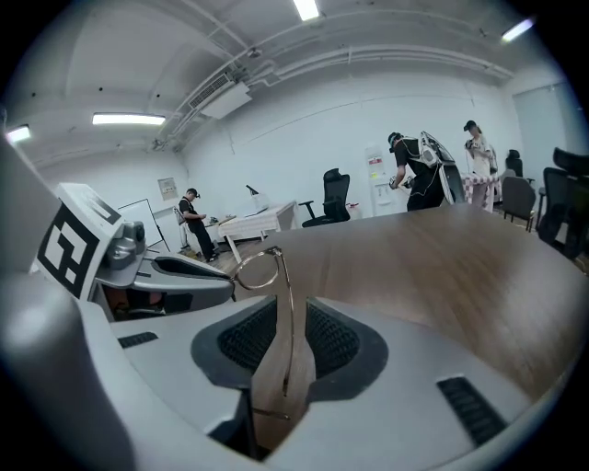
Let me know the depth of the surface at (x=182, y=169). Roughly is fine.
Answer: 311 centimeters.
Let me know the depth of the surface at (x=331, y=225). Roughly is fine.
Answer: 72 centimeters.
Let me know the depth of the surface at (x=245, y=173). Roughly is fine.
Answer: 272 centimeters.
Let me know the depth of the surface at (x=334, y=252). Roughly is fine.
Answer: 47 centimeters.
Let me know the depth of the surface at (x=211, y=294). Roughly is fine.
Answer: 12 centimeters.
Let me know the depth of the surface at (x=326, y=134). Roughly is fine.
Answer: 201 centimeters.
